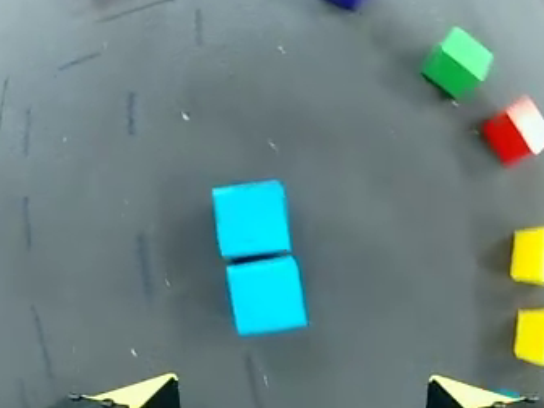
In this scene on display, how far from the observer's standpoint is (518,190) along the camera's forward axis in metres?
0.185

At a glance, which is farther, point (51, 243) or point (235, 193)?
point (51, 243)

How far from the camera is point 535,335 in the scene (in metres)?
0.150

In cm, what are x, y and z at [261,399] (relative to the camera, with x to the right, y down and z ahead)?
(-0.7, 10.4, 16.2)

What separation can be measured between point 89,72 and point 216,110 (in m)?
0.100

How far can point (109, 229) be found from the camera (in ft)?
0.583

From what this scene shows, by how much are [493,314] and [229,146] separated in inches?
7.39

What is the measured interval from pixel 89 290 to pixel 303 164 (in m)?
0.140

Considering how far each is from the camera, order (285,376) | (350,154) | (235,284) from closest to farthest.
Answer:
(235,284) → (285,376) → (350,154)

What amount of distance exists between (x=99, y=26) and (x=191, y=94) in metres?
0.107

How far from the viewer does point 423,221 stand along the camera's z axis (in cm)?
18.0

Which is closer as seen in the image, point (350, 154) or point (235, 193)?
point (235, 193)

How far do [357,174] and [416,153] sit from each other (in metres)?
0.041

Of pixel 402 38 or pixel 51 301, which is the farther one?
pixel 402 38

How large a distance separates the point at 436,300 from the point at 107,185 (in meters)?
0.200

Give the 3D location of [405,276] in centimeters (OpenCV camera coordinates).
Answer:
(7.3, 3.8, 17.4)

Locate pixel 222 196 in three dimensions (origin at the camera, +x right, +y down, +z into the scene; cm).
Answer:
(-2.2, -0.3, 15.1)

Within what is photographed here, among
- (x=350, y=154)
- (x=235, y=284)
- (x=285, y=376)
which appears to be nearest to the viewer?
(x=235, y=284)

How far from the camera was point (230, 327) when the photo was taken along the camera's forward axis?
0.169 meters

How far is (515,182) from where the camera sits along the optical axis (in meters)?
0.186

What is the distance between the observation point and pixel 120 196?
0.181 metres

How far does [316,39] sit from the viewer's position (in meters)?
0.201

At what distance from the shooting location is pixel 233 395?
0.162 metres
